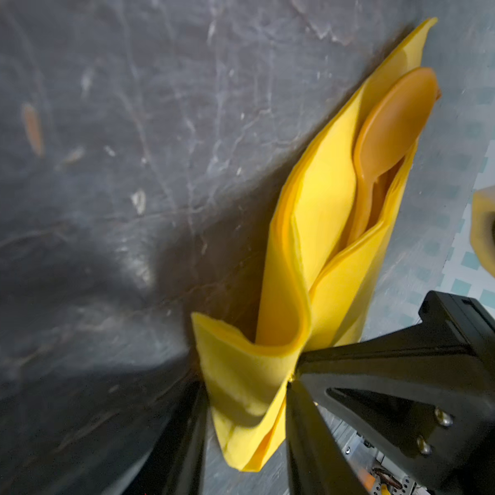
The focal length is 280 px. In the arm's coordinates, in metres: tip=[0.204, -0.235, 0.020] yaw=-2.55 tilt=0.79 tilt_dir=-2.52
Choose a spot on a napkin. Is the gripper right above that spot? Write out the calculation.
Napkin: at (326, 223)
Spot straight below the gripper: (241, 399)
Offset right in the picture ≈ 0.063 m
Offset up in the picture ≈ 0.040 m
Picture right, in the arm's axes = (cos(yaw), sin(yaw)) = (cos(-2.55), sin(-2.55)) = (-0.830, -0.558)
Picture up, in the arm's axes = (-sin(yaw), cos(yaw)) = (0.558, -0.830)
Move = offset right * picture right + offset up * picture up = 0.063 * (-0.830, -0.558) + 0.040 * (0.558, -0.830) = (-0.030, -0.068) m
New position = tip + move = (0.204, -0.235) + (-0.030, -0.068) = (0.174, -0.303) m
Distance to move = sqrt((-0.030)^2 + (-0.068)^2) = 0.074 m
Lined up (within 0.02 m)? 0.074 >= 0.02, so no
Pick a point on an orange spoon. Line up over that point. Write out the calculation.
Orange spoon: at (390, 128)
Spot straight below the gripper: (241, 399)
Offset right in the picture ≈ 0.090 m
Offset up in the picture ≈ 0.075 m
Picture right, in the arm's axes = (cos(yaw), sin(yaw)) = (cos(-2.55), sin(-2.55)) = (-0.830, -0.558)
Picture up, in the arm's axes = (-sin(yaw), cos(yaw)) = (0.558, -0.830)
Move = offset right * picture right + offset up * picture up = 0.090 * (-0.830, -0.558) + 0.075 * (0.558, -0.830) = (-0.033, -0.112) m
New position = tip + move = (0.204, -0.235) + (-0.033, -0.112) = (0.171, -0.347) m
Distance to move = sqrt((-0.033)^2 + (-0.112)^2) = 0.117 m
Lined up already (within 0.02 m)? 0.117 >= 0.02, so no
